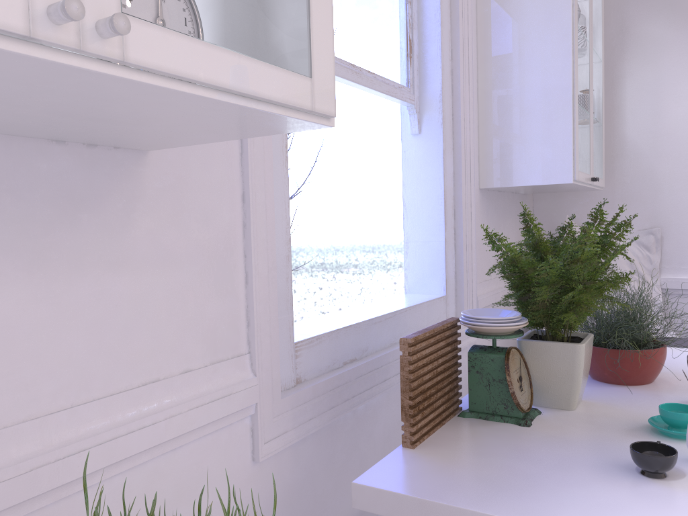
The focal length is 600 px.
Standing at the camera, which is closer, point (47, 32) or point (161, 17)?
point (47, 32)

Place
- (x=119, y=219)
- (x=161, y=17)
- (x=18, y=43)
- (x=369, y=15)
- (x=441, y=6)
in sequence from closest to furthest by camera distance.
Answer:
(x=18, y=43) → (x=161, y=17) → (x=119, y=219) → (x=369, y=15) → (x=441, y=6)

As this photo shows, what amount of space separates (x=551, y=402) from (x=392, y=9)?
149 centimetres

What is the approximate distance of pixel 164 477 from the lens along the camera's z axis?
1.08 m

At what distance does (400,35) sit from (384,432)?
4.73 feet

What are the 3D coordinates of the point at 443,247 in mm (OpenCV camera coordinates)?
(391, -41, 2352)

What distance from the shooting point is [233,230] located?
1239 mm

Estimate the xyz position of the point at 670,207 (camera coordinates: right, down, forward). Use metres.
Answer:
(1.66, -0.26, 3.04)

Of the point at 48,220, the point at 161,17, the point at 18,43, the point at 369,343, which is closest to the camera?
the point at 18,43

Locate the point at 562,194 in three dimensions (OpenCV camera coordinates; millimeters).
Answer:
(1210, -352, 3307)

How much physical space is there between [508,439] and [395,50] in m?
1.49

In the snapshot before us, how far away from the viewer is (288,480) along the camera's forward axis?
55.4 inches

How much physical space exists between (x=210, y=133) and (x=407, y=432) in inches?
29.6

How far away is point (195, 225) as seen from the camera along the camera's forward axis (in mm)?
1147

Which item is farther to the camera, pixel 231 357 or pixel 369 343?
pixel 369 343

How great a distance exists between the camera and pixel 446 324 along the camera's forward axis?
1.41 meters

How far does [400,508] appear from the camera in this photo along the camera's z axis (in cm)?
105

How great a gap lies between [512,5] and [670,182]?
1300mm

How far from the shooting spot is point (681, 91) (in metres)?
2.98

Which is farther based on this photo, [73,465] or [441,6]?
[441,6]

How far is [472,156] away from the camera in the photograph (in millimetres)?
2472

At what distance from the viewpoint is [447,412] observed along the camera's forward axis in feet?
4.65

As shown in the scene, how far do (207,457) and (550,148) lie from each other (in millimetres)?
1864
